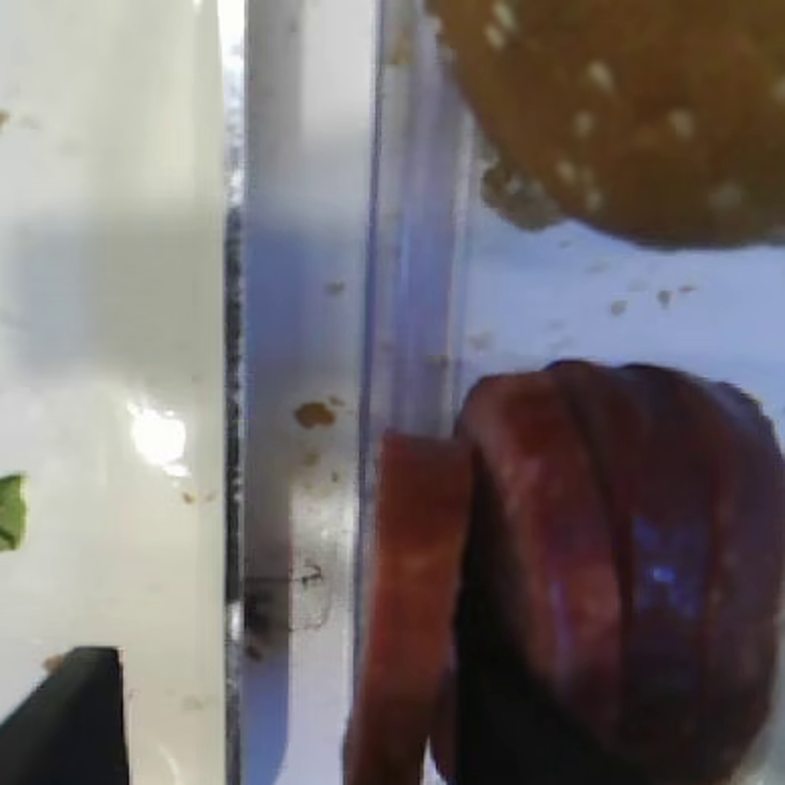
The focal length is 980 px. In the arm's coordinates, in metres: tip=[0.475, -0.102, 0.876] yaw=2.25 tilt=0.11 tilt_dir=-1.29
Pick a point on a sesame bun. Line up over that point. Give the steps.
Sesame bun: pixel (677, 122)
Spot straight below the gripper: (324, 524)
Gap right in the picture ≈ 0.035 m
Gap up in the picture ≈ 0.070 m
Picture right, in the arm's axes = (cos(yaw), sin(yaw)) = (cos(2.25), sin(2.25)) = (-0.628, 0.778)
Picture up, in the arm's axes = (-sin(yaw), cos(yaw)) = (-0.778, -0.628)
Move = gap right × picture right + gap up × picture up = 0.035 × (-0.628, 0.778) + 0.070 × (-0.778, -0.628) = (-0.076, -0.017) m
Target = tip + move = (0.475, -0.102) + (-0.076, -0.017) = (0.399, -0.119) m
Length of the move = √((-0.076)² + (-0.017)²) = 0.078 m
Lined up before the move (within 0.02 m)? 0.078 ≥ 0.02, so no
